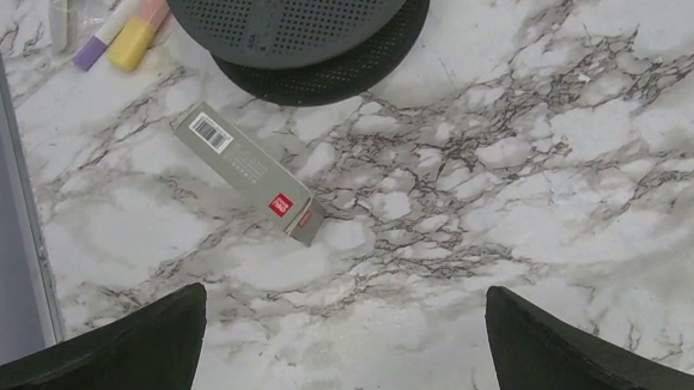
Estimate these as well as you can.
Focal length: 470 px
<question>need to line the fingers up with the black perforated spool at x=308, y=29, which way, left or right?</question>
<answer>left</answer>
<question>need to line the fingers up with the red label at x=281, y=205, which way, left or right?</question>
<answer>left</answer>
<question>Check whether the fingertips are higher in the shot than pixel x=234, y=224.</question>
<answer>no</answer>
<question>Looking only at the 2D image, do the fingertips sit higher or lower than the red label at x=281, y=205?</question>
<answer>lower</answer>
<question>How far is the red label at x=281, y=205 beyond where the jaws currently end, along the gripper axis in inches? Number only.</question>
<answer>5.5</answer>
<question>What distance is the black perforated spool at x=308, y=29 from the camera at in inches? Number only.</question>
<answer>12.6</answer>
